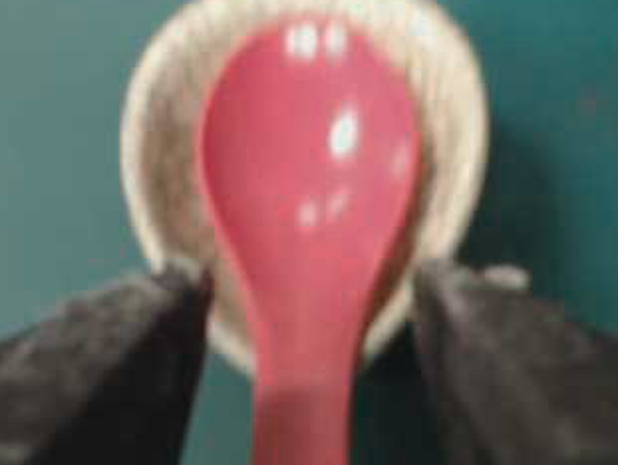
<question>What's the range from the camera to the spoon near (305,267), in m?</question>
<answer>0.205 m</answer>
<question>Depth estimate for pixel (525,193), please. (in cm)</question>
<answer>24.1 cm</answer>
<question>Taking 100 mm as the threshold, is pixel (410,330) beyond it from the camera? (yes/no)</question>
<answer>Yes</answer>
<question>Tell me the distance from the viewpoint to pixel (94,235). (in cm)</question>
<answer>24.2 cm</answer>
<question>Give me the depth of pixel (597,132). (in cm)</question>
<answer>25.0 cm</answer>
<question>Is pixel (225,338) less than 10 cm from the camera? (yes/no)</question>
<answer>No</answer>
